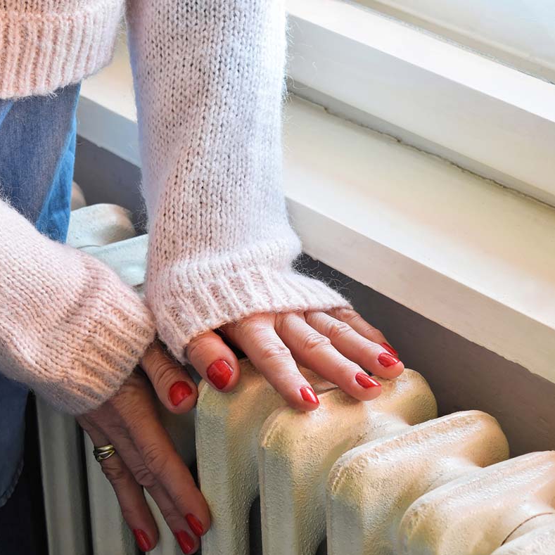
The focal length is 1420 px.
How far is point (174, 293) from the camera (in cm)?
79.9
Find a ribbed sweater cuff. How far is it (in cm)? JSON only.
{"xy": [232, 299], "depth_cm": 79.1}
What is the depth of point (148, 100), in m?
0.857
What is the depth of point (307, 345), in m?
0.785
